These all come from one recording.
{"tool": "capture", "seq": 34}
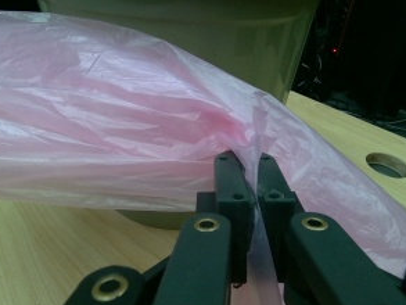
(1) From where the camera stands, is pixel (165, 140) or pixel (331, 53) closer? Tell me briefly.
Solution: Going with pixel (165, 140).
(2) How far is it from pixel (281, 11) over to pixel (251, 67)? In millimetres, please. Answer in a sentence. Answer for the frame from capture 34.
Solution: It comes to 31 millimetres.
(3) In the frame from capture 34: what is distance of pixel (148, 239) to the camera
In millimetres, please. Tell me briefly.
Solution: 244 millimetres from the camera.
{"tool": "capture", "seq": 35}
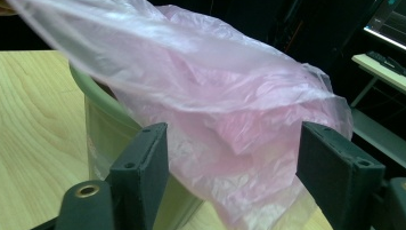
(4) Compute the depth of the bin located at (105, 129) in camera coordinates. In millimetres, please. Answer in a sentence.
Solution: Its depth is about 209 millimetres.
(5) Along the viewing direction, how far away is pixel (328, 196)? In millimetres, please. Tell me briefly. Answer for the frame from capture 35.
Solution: 78 millimetres or so.
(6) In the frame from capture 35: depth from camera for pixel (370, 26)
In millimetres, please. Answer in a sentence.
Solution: I'd say 1510 millimetres.
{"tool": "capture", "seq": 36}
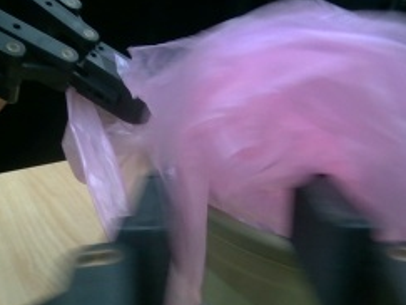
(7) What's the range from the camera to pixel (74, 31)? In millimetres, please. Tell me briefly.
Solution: Maybe 177 millimetres.
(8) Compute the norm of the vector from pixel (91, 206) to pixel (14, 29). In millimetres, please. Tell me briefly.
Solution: Approximately 357 millimetres.
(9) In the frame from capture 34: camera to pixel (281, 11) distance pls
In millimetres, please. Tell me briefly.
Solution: Around 147 millimetres.
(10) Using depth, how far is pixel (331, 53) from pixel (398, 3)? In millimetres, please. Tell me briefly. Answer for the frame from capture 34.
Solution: About 547 millimetres.
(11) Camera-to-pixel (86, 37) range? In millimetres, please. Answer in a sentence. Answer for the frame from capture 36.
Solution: Pixel (86, 37) sits about 178 millimetres away.
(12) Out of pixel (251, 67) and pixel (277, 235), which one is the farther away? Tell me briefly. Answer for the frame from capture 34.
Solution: Pixel (251, 67).
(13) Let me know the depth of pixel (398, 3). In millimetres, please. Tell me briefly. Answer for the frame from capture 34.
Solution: About 1346 millimetres.
